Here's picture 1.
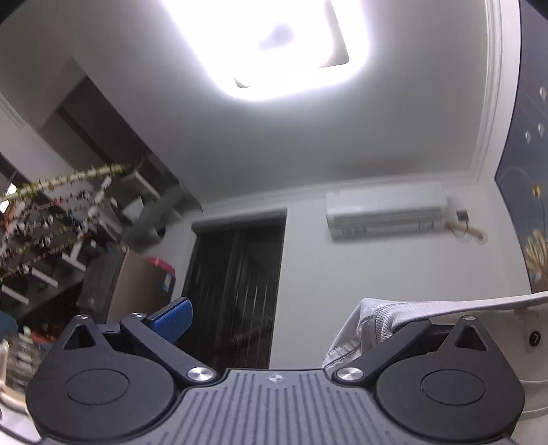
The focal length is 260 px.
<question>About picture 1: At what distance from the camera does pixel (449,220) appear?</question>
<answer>145 cm</answer>
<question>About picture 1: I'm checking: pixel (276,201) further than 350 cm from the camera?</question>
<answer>No</answer>
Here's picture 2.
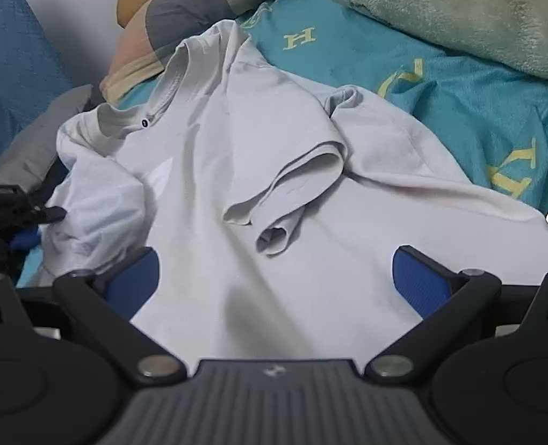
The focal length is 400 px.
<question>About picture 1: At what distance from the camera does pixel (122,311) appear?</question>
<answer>157 cm</answer>
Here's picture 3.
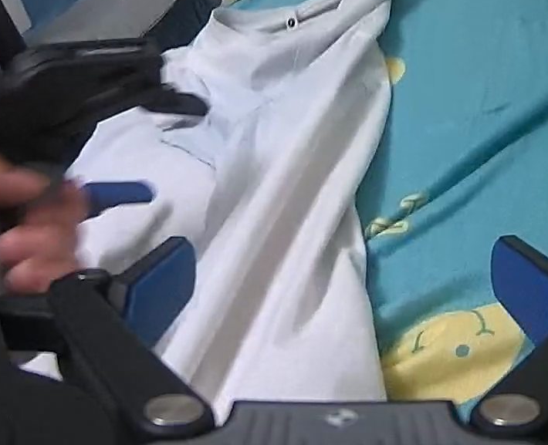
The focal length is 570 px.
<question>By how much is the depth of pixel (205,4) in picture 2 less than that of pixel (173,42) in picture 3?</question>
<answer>52 cm</answer>
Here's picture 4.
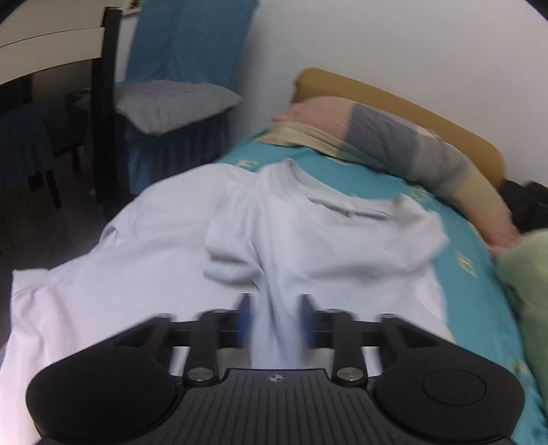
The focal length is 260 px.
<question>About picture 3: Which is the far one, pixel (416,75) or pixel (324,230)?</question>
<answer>Pixel (416,75)</answer>
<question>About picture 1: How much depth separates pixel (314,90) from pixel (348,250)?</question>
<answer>39 cm</answer>
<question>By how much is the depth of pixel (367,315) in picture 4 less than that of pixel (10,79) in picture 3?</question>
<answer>7 cm</answer>
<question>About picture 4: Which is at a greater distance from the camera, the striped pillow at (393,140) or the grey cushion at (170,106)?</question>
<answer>The grey cushion</answer>
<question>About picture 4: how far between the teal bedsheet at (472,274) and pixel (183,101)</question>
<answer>73 cm</answer>
